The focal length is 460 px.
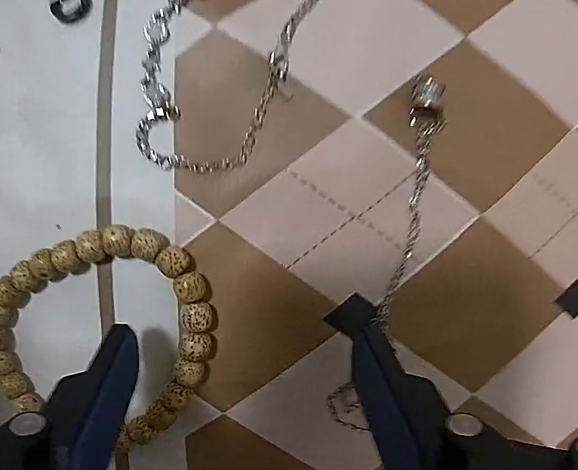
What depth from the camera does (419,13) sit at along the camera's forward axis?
0.444 feet

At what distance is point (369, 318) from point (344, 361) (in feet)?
0.050

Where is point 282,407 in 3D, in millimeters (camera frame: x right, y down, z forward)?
(-1, 54, 136)

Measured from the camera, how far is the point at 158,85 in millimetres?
130

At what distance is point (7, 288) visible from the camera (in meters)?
0.126

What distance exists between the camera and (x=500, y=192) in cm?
13.9

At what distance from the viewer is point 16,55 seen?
4.94 inches

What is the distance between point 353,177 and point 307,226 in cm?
2.0

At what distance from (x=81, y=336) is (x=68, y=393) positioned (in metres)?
0.052

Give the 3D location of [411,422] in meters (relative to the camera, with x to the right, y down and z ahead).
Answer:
(0.024, 0.035, 0.080)

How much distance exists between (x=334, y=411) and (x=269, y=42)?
0.383 feet

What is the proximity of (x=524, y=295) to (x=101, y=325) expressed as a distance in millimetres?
139

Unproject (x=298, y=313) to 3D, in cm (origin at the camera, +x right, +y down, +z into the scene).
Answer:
(0.3, 2.4, 13.6)

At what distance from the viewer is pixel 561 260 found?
0.465 ft

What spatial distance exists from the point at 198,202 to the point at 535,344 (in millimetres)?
125

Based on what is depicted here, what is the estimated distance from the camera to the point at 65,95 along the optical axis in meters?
0.128

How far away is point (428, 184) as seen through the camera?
0.137 meters

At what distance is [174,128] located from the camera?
131 millimetres
